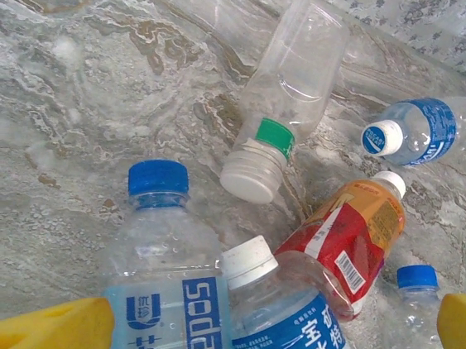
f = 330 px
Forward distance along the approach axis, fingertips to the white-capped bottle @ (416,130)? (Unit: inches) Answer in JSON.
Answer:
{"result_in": 8.5}
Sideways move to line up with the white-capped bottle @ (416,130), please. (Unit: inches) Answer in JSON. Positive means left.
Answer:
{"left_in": -5.0}
